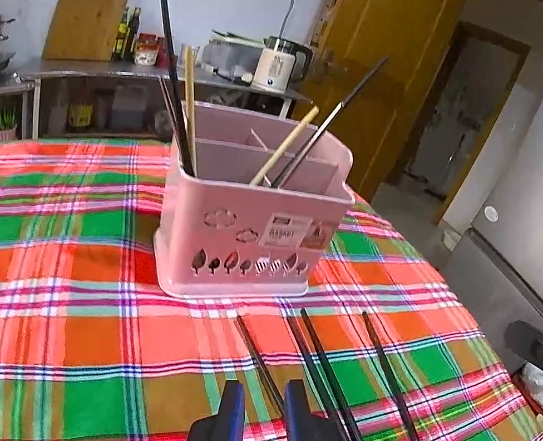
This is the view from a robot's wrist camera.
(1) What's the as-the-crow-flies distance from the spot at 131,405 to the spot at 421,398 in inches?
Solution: 9.5
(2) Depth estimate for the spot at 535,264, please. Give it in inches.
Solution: 33.7
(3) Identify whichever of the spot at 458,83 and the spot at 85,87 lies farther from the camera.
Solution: spot at 458,83
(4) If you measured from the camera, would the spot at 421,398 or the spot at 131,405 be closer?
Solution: spot at 131,405
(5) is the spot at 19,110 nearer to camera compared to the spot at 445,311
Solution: nope
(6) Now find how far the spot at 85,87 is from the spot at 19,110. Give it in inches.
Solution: 15.0
